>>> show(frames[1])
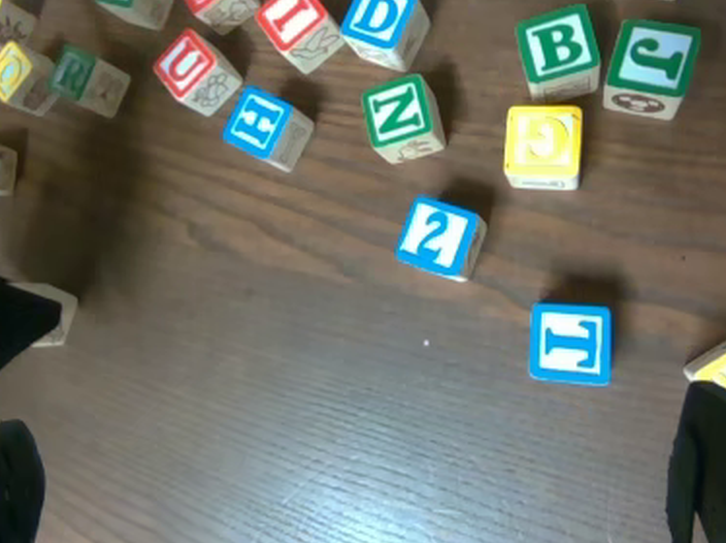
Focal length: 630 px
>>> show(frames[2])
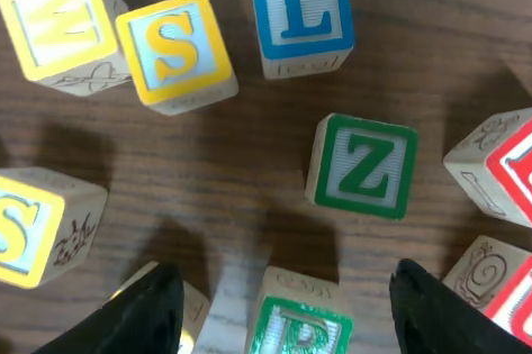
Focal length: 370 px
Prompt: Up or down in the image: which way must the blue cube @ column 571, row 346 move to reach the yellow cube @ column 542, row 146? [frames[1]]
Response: up

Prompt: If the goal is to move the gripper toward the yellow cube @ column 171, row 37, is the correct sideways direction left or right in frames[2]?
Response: left

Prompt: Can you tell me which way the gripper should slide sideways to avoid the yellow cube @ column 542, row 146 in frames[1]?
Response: left

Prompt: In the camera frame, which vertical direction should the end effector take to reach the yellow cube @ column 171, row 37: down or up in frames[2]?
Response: up

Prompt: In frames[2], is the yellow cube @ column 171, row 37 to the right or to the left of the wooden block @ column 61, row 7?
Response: right

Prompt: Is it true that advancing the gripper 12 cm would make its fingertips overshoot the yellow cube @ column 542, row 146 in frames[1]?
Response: nope

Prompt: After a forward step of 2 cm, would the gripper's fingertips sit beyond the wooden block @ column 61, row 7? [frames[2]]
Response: nope

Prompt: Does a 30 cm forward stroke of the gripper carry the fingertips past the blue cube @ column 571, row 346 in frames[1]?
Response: yep

